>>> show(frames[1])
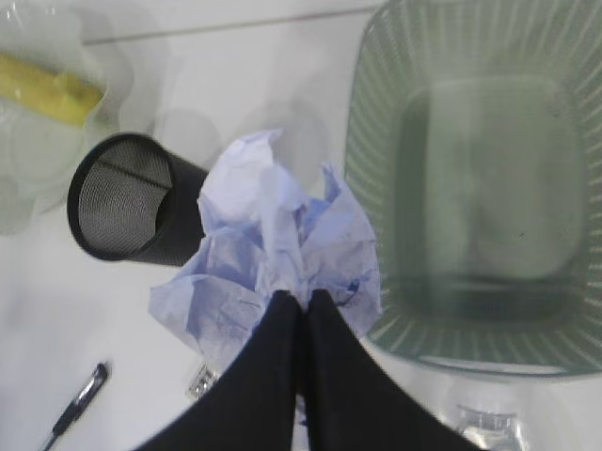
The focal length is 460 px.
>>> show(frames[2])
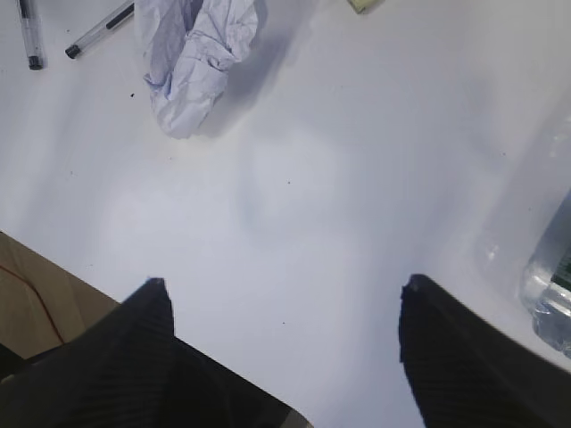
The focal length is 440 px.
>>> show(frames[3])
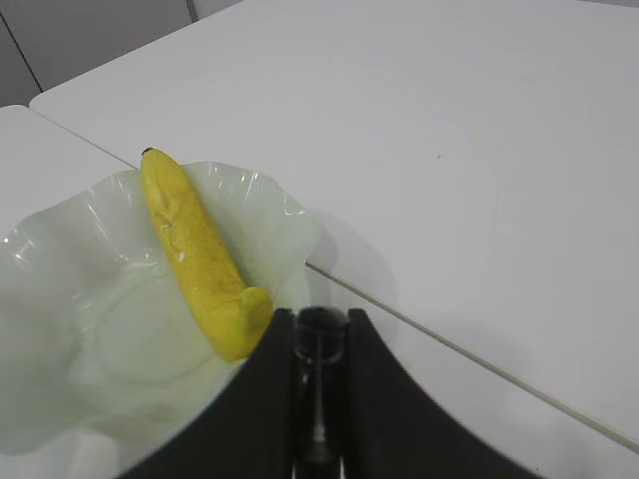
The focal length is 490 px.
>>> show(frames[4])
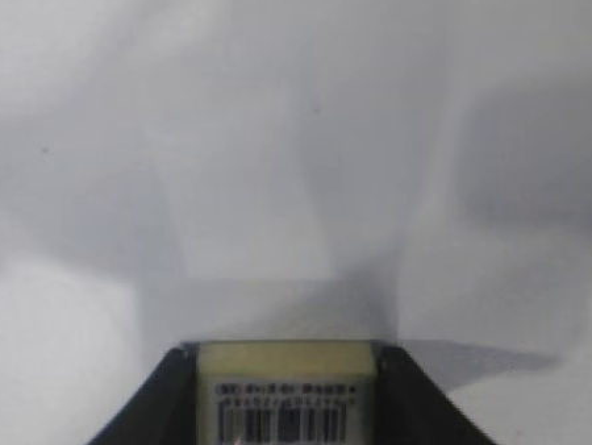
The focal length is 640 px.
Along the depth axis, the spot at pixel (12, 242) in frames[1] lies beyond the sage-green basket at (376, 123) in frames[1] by 131 millimeters.
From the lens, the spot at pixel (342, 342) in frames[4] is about 116 millimeters away.
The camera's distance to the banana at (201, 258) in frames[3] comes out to 322 millimeters.
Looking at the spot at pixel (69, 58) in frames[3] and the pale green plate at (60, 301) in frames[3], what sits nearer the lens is the pale green plate at (60, 301) in frames[3].
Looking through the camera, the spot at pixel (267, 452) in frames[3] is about 65 millimeters away.
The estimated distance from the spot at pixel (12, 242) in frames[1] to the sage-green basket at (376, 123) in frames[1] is 373 millimeters.
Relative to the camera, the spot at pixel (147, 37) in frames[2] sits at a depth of 259 millimeters.
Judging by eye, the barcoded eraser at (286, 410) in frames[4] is 110 millimeters from the camera.
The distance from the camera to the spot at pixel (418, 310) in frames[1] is 322 millimeters.
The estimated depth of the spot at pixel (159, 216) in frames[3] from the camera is 342 millimeters.
